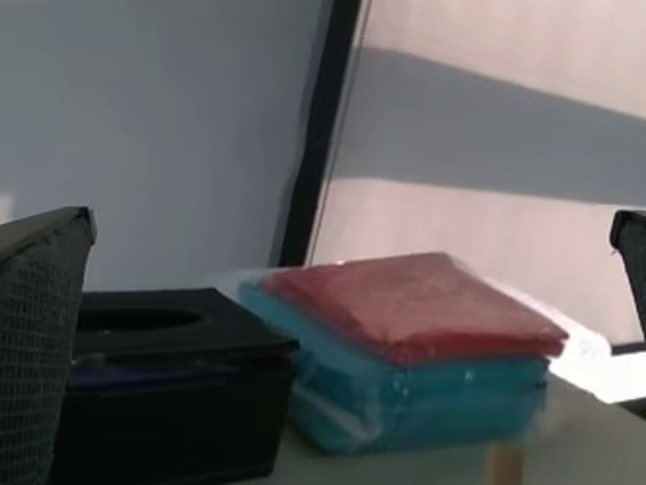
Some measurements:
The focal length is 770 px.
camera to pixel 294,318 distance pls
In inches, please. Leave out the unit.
23.8
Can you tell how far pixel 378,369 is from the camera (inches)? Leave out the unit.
21.7
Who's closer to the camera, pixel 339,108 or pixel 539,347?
pixel 539,347
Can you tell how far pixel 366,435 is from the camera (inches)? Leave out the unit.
21.7
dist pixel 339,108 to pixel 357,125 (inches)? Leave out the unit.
1.8
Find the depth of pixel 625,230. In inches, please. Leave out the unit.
4.0
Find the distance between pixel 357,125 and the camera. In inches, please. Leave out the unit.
39.1
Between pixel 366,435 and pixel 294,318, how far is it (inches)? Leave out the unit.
4.2
